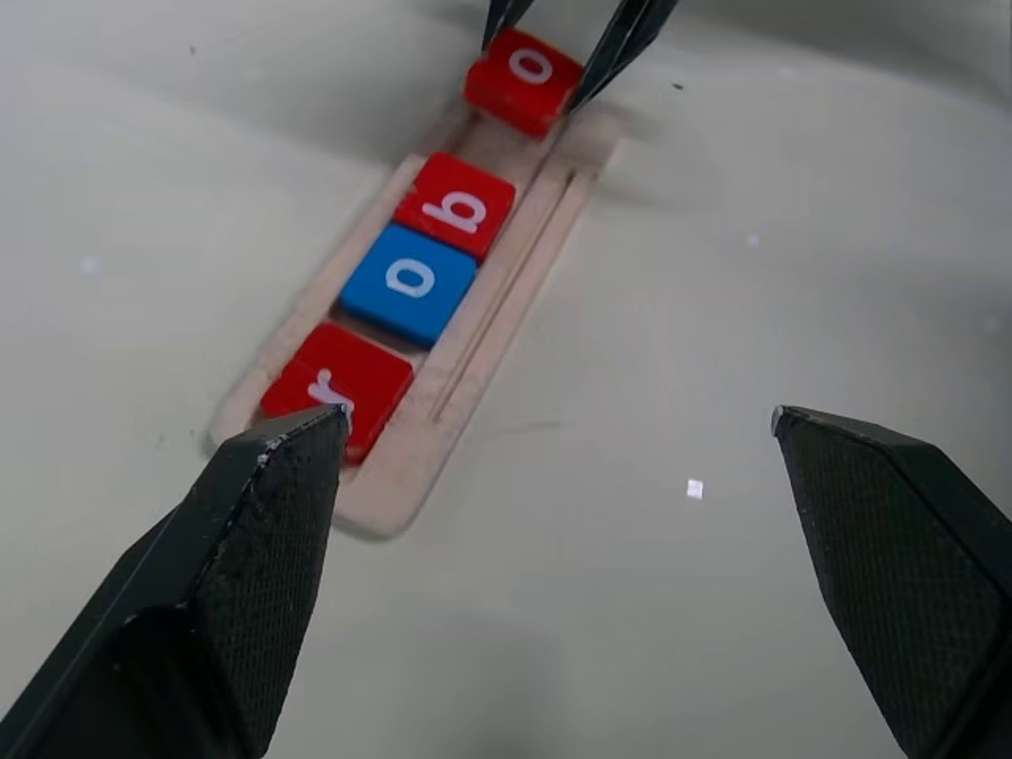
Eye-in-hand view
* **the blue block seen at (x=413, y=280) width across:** 3.1 centimetres
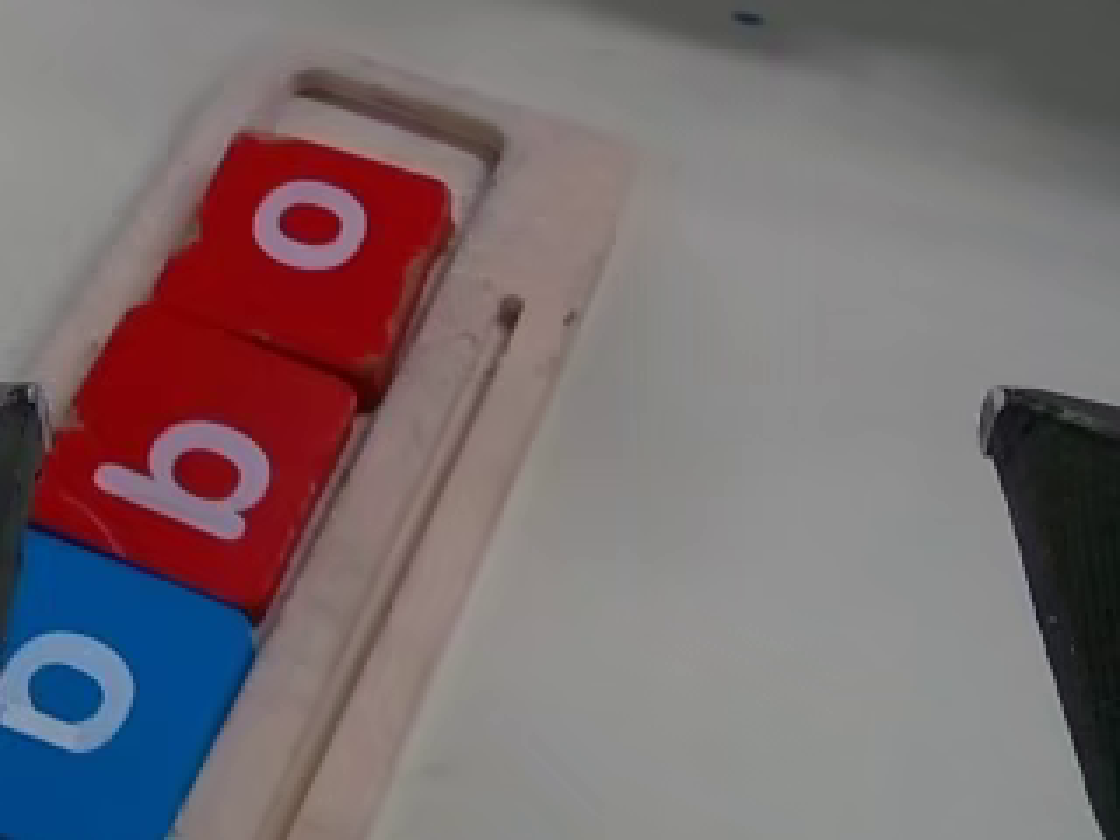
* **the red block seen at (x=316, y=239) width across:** 3.1 centimetres
